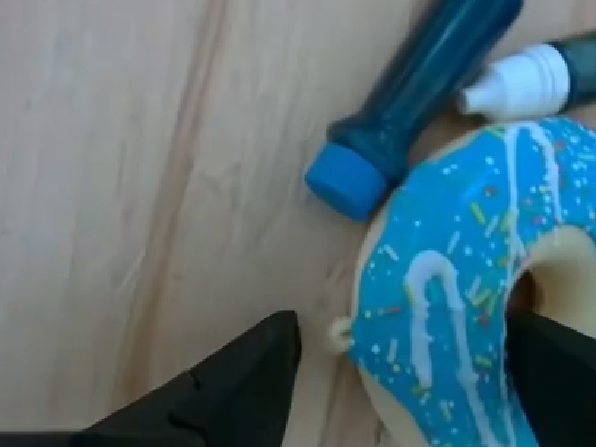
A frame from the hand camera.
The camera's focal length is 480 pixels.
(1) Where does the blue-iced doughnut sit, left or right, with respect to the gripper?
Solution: Right.
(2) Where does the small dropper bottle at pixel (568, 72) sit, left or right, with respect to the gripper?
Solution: Right.
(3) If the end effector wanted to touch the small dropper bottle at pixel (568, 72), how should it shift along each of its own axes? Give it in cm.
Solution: 3.6 cm to the right, then 5.5 cm up, then 1.2 cm forward.
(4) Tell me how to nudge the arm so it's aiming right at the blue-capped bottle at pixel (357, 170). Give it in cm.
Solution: 0.9 cm to the left, then 3.8 cm up.
